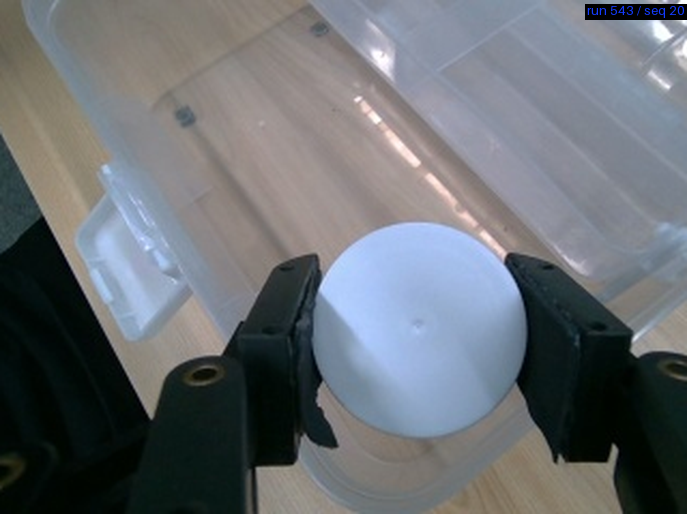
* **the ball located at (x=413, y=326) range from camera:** 8 centimetres
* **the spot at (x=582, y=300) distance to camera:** 8 centimetres
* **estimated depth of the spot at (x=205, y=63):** 36 centimetres
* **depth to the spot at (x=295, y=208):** 30 centimetres
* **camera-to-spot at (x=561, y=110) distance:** 30 centimetres
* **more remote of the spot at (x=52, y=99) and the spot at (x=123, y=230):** The spot at (x=52, y=99)
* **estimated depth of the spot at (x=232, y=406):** 6 centimetres
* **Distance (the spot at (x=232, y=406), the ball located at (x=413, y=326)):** 3 centimetres
